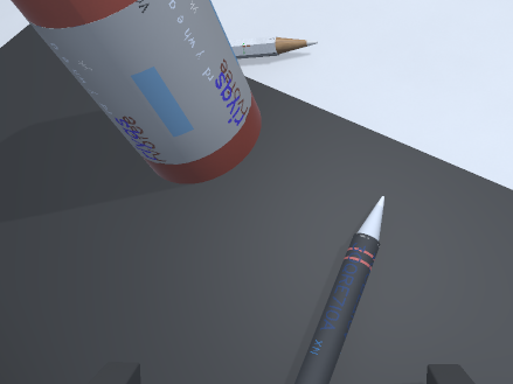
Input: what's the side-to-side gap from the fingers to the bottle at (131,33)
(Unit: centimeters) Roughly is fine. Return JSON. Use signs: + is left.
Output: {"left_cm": 5}
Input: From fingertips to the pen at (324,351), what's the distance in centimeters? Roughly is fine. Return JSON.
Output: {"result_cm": 2}
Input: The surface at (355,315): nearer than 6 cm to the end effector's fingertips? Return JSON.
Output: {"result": true}
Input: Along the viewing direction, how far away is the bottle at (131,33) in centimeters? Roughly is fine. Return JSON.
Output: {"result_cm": 15}
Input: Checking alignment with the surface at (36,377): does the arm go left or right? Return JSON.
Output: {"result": "left"}
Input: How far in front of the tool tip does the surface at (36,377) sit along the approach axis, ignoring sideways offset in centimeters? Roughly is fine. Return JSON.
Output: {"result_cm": 4}
